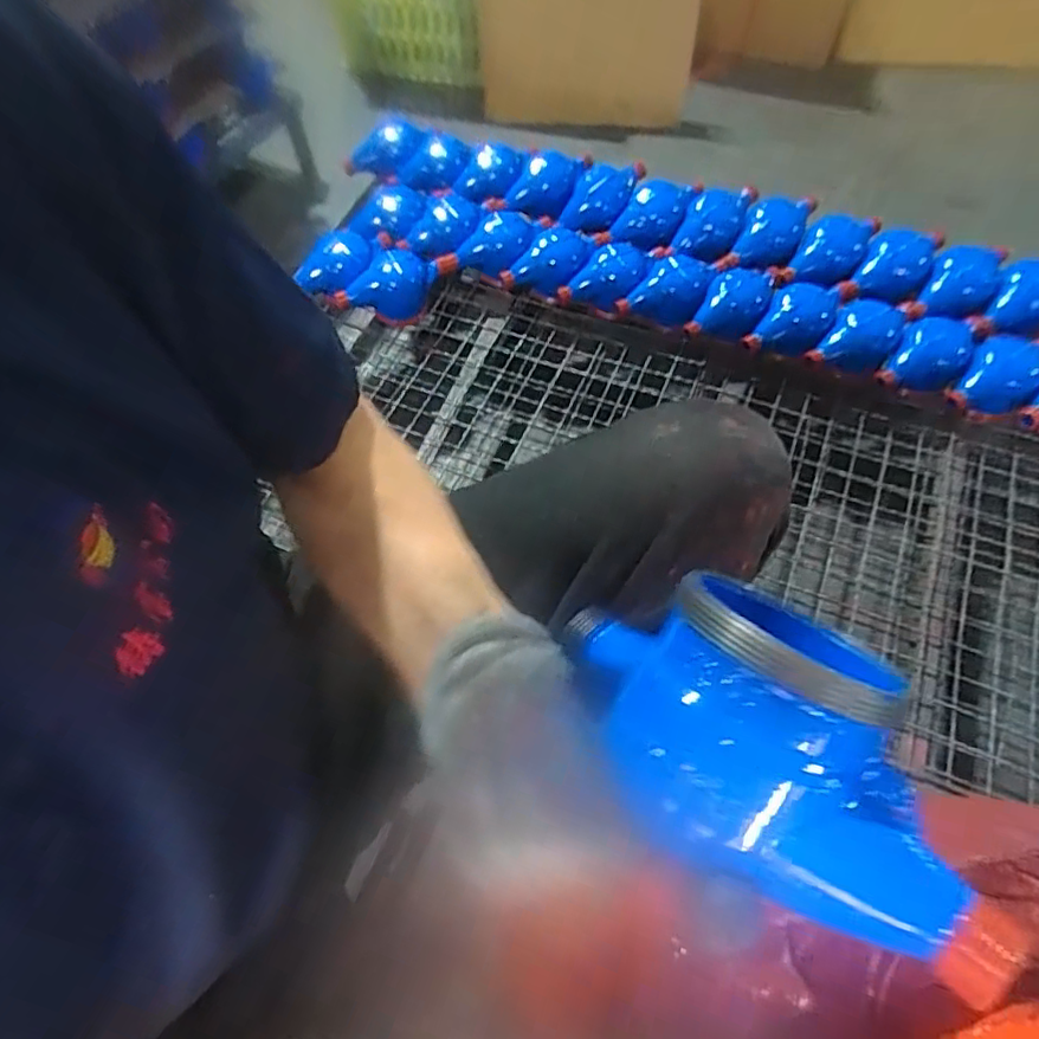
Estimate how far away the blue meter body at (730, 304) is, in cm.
92.2
